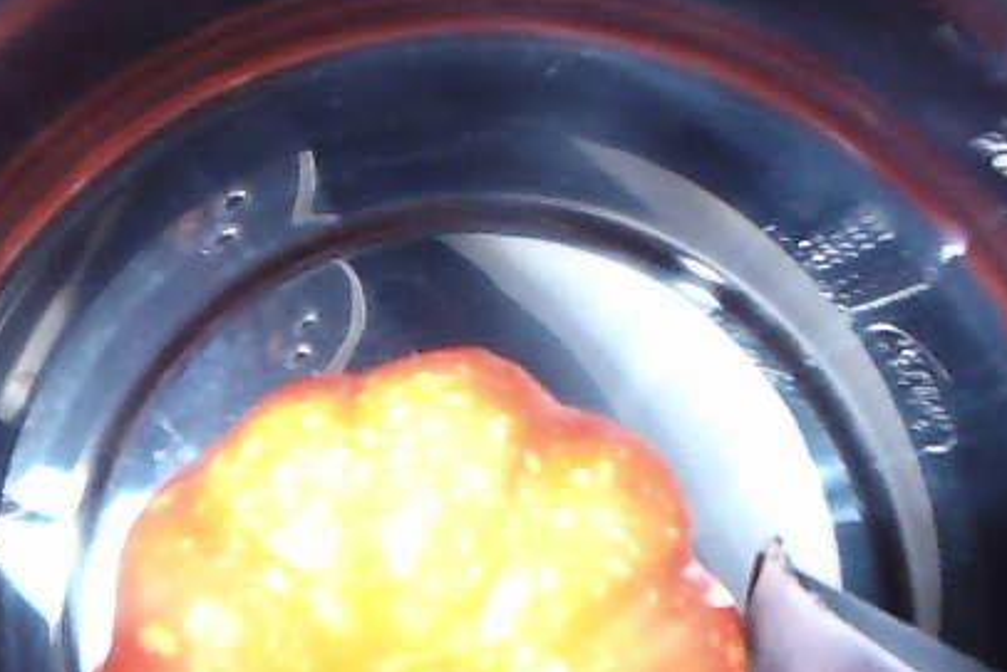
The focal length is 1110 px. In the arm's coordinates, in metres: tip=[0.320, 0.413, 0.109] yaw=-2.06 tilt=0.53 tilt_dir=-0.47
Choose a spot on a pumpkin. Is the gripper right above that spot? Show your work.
Pumpkin: at (417, 643)
Going straight down, the gripper lands at: (361, 582)
Offset right in the picture ≈ 0.006 m
Offset up in the picture ≈ -0.005 m
Picture right, in the arm's axes = (cos(yaw), sin(yaw)) = (cos(-2.06), sin(-2.06)) = (-0.470, -0.883)
Picture up, in the arm's axes = (-sin(yaw), cos(yaw)) = (0.883, -0.470)
Move = offset right × picture right + offset up × picture up = 0.006 × (-0.470, -0.883) + (-0.005) × (0.883, -0.470) = (-0.007, -0.003) m
Goal = tip + move = (0.320, 0.413) + (-0.007, -0.003) = (0.313, 0.410) m
Distance to move = √((-0.007)² + (-0.003)²) = 0.008 m
Lined up (within 0.02 m)? 0.008 < 0.02, so yes
